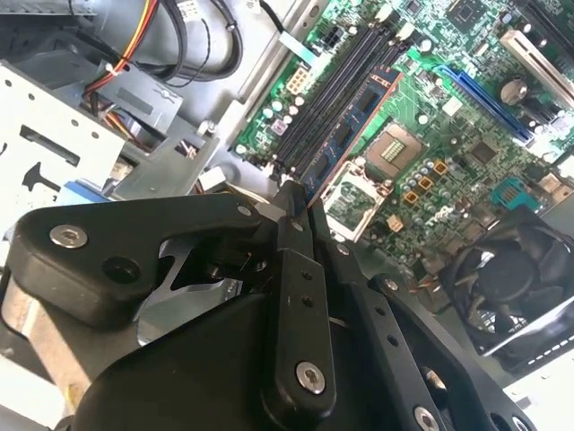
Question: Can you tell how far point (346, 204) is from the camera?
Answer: 348 millimetres

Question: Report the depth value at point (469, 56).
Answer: 279 millimetres

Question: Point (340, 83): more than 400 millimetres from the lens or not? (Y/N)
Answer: N

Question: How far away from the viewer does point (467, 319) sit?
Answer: 273 millimetres

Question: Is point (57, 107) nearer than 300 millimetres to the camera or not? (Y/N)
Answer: Y

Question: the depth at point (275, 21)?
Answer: 267 millimetres

